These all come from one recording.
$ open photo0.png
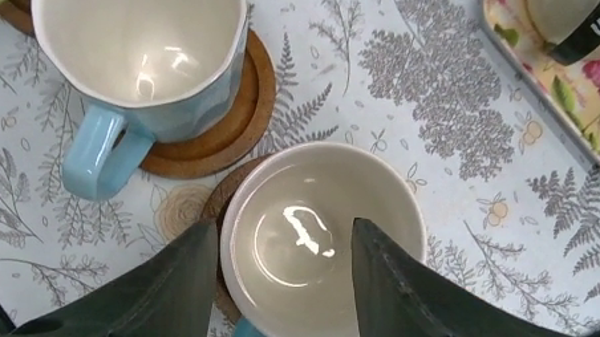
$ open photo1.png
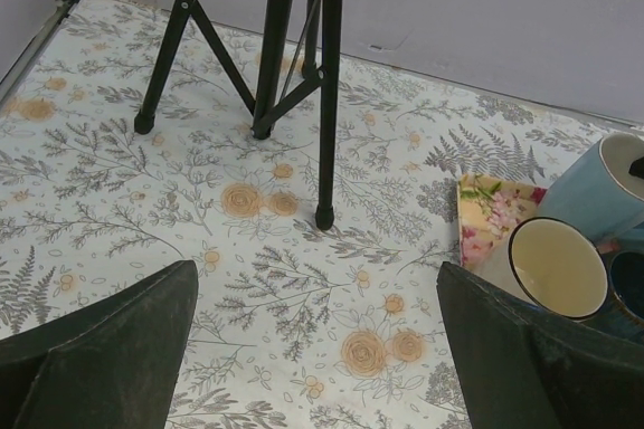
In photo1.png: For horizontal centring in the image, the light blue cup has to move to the left.
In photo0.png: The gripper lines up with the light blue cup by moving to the left.
